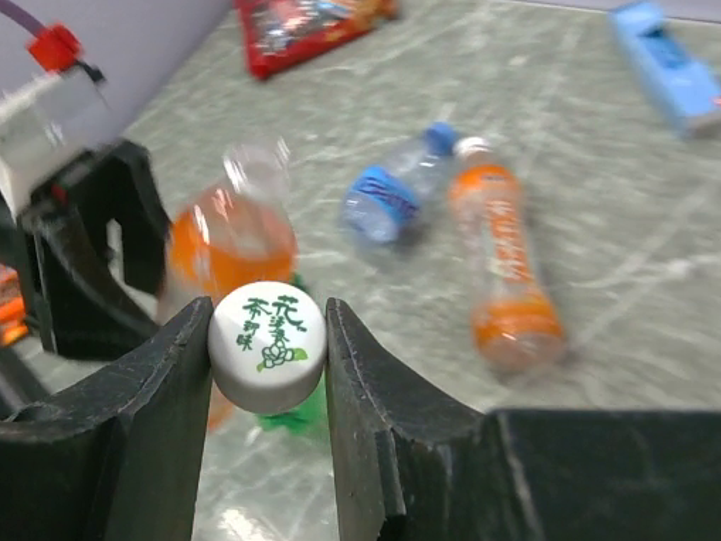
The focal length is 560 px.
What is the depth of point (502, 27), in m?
0.67
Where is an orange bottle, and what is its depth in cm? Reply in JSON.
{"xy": [231, 240], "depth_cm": 26.3}
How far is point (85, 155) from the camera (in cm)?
30.6
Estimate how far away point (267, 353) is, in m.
0.13
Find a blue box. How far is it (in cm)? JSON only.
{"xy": [679, 82], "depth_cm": 49.9}
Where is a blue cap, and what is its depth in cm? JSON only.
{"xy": [439, 133], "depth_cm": 58.0}
